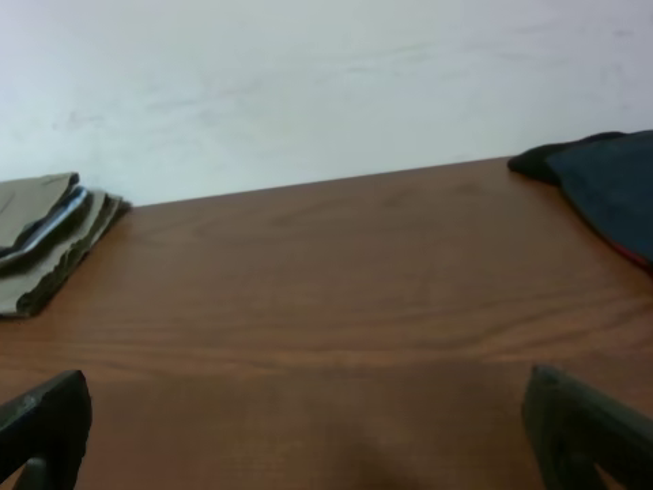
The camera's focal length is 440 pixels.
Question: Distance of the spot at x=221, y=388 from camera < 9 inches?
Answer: no

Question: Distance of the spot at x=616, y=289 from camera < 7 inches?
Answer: no

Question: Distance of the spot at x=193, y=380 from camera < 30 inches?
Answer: yes

